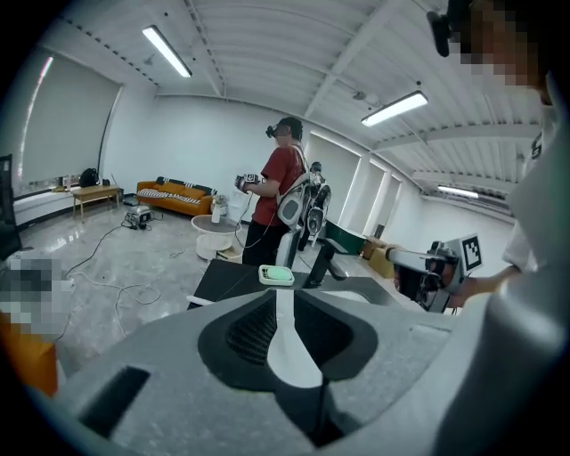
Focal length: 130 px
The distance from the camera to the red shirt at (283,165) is 0.78 m.
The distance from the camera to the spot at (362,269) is 2.56 m.
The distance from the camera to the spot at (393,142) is 2.27 m.
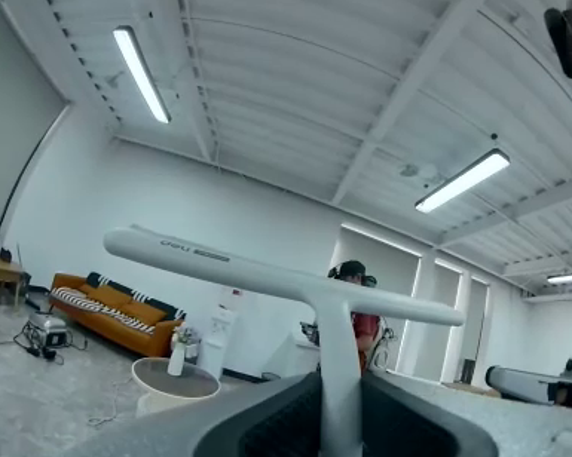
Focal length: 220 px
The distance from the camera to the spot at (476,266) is 3.41 m.
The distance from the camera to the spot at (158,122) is 3.24 m.
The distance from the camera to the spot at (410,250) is 3.48 m.
